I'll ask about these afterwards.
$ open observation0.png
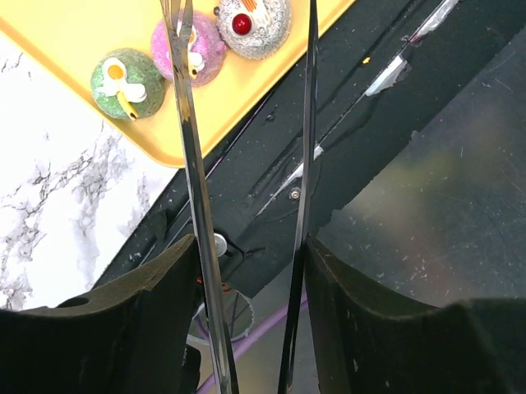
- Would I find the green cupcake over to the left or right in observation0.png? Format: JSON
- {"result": "left"}
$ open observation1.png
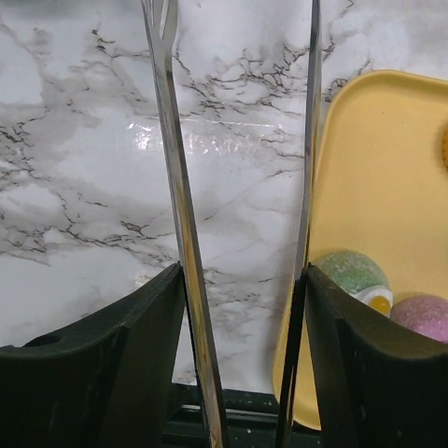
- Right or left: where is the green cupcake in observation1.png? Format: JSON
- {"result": "right"}
